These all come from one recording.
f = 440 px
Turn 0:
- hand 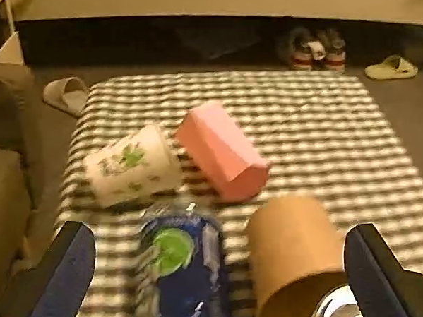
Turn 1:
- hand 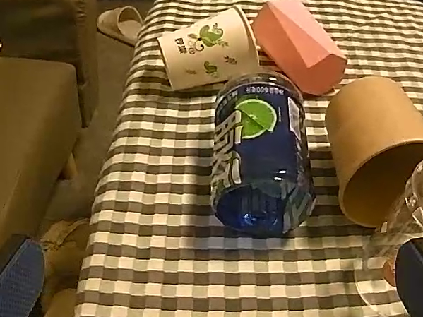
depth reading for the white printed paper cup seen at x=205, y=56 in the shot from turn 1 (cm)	37.5
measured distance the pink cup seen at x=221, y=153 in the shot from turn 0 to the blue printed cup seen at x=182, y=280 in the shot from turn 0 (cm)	15.3
